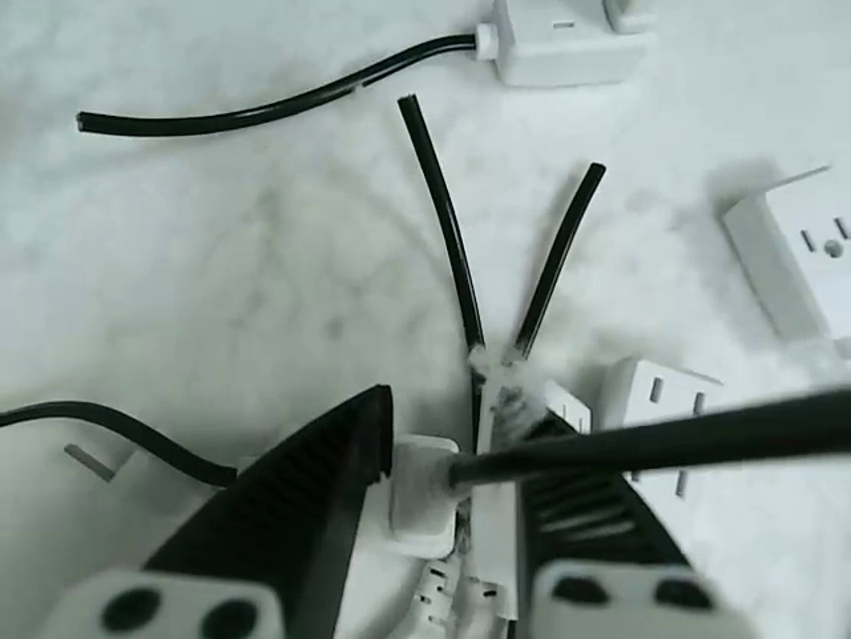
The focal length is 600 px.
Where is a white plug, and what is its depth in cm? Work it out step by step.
Position in the image: (790, 229)
Edges: (787, 180), (787, 338)
Span in the image = 338 - 180 = 158 px
Real span ≈ 4.8 cm
Distance from the camera = focal length · real span / span in the image = 600 · 4.8 / 158 = 18.2 cm
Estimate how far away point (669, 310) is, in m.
0.192
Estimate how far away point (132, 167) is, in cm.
19.5
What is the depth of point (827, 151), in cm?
20.9
